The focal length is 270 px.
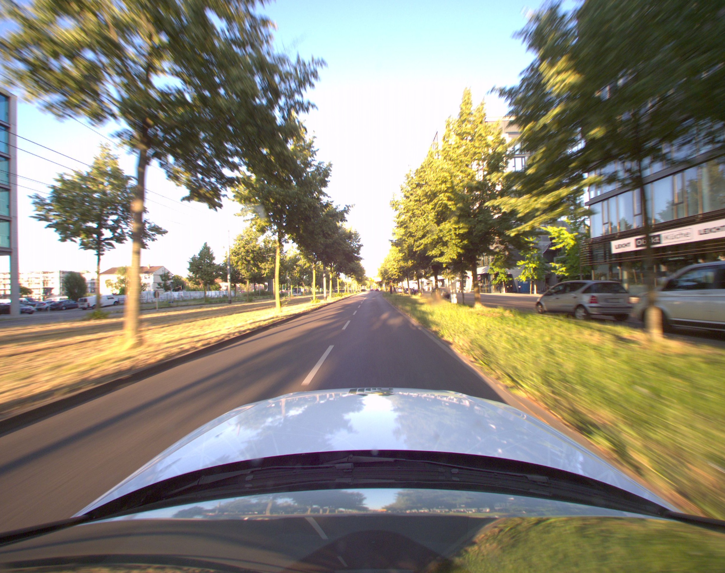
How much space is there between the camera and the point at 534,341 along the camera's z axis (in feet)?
20.6

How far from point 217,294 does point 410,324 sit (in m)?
73.7

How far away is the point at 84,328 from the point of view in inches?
461

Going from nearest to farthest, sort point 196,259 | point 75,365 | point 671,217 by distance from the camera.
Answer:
point 75,365 < point 671,217 < point 196,259

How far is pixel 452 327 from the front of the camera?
8.45 metres

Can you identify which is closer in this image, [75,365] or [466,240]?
[75,365]

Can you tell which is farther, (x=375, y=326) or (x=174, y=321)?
(x=174, y=321)

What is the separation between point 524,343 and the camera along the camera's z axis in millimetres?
6081

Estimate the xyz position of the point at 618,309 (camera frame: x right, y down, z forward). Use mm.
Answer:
(9219, 897, 9959)

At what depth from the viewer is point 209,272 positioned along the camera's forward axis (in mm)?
45155

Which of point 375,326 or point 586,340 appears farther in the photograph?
point 375,326

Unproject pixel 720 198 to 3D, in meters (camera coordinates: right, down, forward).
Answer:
(19.73, -4.79, 15.18)

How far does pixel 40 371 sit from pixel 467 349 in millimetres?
8160

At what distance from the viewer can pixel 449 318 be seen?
1132cm

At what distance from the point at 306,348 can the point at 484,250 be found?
12314 millimetres

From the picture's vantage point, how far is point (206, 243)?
46965 mm

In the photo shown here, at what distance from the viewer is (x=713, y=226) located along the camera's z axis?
1471cm

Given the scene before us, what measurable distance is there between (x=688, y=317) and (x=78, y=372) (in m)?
13.1

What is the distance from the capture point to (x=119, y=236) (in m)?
17.3

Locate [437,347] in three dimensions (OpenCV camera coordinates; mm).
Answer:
(1777, 1565, 6871)

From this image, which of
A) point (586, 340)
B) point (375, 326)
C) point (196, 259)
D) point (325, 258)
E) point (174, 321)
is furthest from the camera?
point (196, 259)

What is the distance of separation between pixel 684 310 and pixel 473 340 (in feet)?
18.7

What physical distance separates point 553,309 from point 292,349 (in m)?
11.7
